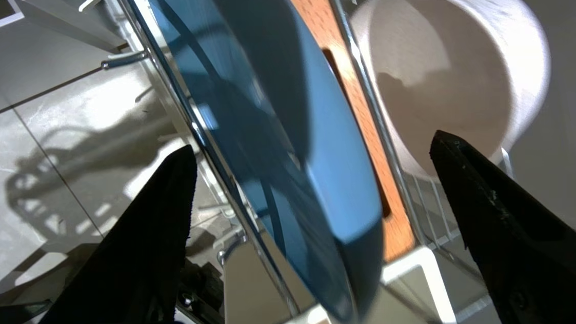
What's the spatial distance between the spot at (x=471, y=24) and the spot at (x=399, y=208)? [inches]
Approx. 4.4 in

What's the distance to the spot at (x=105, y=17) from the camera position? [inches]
Approx. 19.6 in

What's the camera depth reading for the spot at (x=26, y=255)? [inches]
Approx. 29.0 in

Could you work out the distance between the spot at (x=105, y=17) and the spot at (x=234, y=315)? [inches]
Approx. 18.5 in

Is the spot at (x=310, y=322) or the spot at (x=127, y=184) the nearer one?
The spot at (x=310, y=322)

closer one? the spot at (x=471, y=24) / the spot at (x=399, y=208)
The spot at (x=471, y=24)

